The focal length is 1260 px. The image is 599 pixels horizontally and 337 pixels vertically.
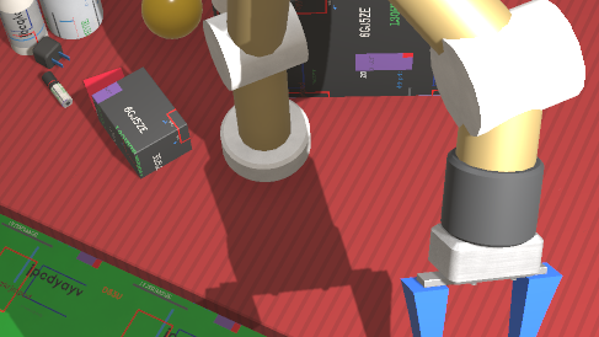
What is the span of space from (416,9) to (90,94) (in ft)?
2.20

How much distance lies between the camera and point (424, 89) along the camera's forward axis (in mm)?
1448

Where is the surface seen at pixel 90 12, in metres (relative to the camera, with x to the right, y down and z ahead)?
(-0.251, -0.186, 1.492)

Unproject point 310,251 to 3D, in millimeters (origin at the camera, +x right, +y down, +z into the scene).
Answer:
(12, 89, 1358)

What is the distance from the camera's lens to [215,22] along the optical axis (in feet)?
4.04

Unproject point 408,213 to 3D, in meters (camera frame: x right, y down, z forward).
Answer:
(0.119, 0.049, 1.379)

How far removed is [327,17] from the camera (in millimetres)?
1337

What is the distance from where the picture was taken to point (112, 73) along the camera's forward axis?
4.887 ft

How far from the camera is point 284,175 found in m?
1.40

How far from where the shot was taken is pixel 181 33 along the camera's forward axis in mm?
1486

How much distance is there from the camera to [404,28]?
1353 mm

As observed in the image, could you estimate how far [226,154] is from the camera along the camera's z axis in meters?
1.40

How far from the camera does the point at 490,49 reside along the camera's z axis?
87.9 cm
